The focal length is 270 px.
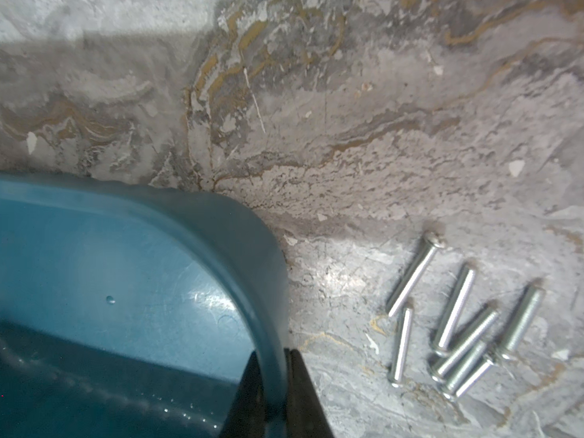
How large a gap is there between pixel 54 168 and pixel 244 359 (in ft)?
0.49

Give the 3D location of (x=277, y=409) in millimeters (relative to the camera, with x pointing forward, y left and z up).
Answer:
(73, 4, -48)

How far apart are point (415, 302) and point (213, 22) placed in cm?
14.9

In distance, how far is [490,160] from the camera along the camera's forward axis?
108 millimetres

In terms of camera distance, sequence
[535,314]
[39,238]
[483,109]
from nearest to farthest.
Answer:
1. [483,109]
2. [535,314]
3. [39,238]

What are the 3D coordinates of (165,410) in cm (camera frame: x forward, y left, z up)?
(16.4, 7.9, -11.1)

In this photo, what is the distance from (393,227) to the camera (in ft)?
0.40

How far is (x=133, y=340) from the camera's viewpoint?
0.17m

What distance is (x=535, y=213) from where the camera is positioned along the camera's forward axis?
111mm

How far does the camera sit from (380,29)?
0.327 ft

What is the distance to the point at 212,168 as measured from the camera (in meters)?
0.13

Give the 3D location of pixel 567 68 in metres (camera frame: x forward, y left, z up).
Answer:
(0.095, -0.094, 0.048)

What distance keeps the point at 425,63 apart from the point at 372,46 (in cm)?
2.0

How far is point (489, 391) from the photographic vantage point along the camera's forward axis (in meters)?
0.14

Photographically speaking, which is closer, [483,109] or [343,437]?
[483,109]

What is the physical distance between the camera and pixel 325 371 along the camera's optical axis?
156mm

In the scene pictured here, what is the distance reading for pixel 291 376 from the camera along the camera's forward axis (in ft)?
0.26

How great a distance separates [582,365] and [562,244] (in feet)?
0.19

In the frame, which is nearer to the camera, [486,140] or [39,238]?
[486,140]

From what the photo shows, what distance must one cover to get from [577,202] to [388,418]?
13.5 centimetres

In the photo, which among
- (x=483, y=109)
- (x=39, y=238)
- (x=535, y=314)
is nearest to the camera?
(x=483, y=109)

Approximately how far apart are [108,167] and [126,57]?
53 mm
